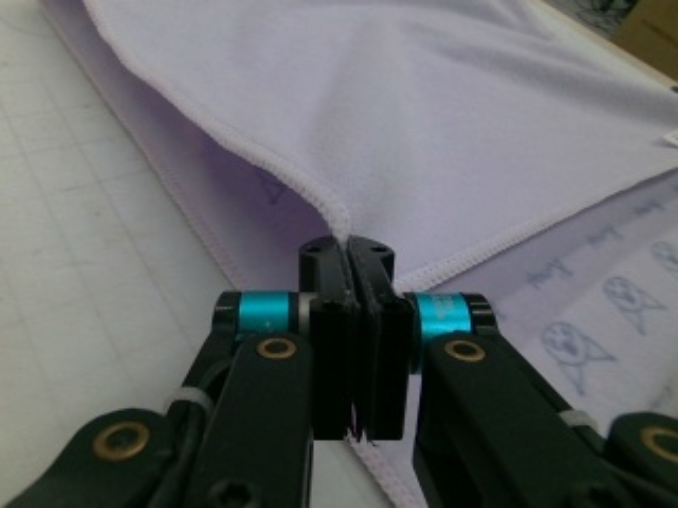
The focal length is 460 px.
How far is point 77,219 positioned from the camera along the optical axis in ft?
0.505

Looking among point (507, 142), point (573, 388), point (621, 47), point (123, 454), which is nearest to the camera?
point (123, 454)

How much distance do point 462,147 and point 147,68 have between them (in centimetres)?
15.9

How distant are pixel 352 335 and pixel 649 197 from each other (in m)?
0.274

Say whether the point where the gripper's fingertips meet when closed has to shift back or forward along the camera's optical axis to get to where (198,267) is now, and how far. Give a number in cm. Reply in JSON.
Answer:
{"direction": "forward", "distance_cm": 4.4}

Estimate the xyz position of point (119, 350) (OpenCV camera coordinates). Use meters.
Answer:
(-0.065, 0.029, 0.130)

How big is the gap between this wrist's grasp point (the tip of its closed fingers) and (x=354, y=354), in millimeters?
33

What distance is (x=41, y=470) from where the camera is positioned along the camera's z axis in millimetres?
106

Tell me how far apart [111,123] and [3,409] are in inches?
4.94

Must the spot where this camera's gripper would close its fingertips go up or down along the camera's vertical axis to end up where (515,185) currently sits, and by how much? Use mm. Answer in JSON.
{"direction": "up", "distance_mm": 42}

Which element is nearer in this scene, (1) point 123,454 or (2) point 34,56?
(1) point 123,454

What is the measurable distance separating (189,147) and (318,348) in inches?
5.68

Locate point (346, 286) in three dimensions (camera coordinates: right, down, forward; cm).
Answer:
(0.1, 0.6, 8.9)

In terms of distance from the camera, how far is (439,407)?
7.0 cm

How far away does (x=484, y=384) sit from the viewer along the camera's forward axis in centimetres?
6.6

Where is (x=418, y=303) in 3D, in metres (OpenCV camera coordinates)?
(0.014, 0.009, 0.087)

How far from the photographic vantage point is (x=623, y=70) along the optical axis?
0.418m

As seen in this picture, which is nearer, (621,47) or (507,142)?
(507,142)

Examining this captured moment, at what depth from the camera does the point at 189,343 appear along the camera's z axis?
139 millimetres

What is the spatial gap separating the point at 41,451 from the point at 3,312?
44 millimetres

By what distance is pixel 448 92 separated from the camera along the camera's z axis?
27.9 cm

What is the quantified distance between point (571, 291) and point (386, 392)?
0.160 meters

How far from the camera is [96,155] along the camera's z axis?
176 mm

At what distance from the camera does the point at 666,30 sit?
2.298m

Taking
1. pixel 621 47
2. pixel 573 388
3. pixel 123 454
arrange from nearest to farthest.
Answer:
pixel 123 454 → pixel 573 388 → pixel 621 47

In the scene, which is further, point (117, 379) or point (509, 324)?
point (509, 324)

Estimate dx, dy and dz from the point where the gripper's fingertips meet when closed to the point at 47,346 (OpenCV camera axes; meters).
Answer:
(-0.083, 0.019, 0.010)
